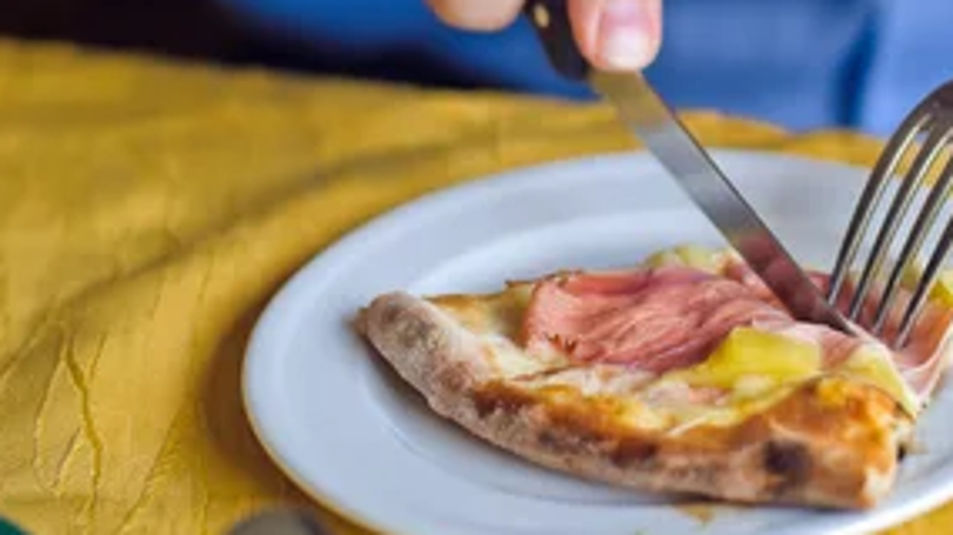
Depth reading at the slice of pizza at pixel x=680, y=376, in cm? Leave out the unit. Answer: 72.9
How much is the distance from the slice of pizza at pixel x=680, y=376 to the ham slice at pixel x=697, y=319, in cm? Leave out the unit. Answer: 3.4
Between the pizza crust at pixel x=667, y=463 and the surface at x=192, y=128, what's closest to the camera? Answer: pizza crust at pixel x=667, y=463
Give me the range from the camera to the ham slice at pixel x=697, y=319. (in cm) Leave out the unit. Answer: 76.0
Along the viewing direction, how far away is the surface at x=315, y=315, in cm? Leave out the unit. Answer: 77.9
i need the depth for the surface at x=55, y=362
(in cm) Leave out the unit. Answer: 78.2
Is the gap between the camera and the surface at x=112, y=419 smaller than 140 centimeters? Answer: Yes.
